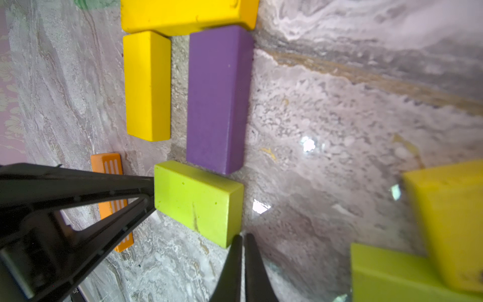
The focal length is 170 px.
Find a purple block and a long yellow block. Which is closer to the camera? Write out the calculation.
Purple block: at (222, 46), depth ≈ 7.3 cm
Long yellow block: at (146, 46), depth ≈ 9.8 cm
Depths: 7.3 < 9.8
Closer to the camera: purple block
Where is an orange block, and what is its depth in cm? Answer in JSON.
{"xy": [106, 161], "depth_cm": 15.2}
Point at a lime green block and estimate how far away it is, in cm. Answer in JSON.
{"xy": [198, 197], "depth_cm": 9.3}
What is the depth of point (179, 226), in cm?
13.0
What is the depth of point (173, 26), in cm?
9.0
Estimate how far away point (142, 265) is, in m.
0.170
